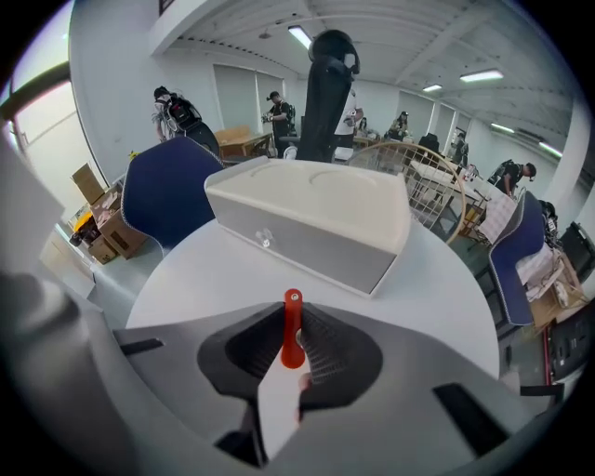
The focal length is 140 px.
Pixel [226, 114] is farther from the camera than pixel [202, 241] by 2204 millimetres.
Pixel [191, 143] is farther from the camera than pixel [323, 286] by 301 millimetres.
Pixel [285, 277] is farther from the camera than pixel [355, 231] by 62 millimetres.
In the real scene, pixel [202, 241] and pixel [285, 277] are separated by 153 millimetres, point to point.
